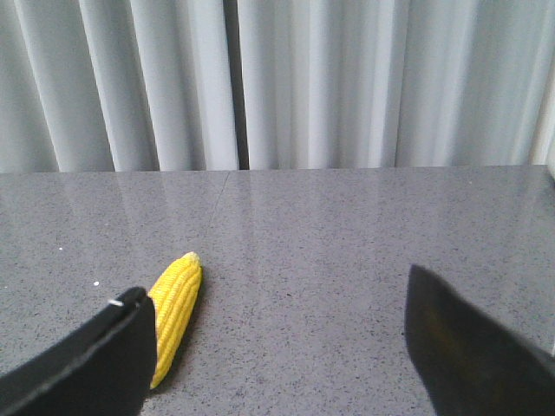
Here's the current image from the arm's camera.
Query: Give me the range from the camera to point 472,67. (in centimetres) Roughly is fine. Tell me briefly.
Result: Seen from the camera, point 472,67 lies at a depth of 72cm.
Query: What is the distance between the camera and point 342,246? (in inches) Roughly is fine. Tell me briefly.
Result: Point 342,246 appears at a camera distance of 22in.
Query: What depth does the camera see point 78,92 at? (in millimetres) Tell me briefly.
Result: The depth of point 78,92 is 784mm.
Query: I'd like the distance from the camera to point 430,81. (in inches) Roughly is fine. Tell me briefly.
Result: Seen from the camera, point 430,81 lies at a depth of 29in.
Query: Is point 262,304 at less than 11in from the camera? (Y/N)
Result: N
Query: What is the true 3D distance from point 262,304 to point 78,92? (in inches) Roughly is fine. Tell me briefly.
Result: Point 262,304 and point 78,92 are 22in apart.
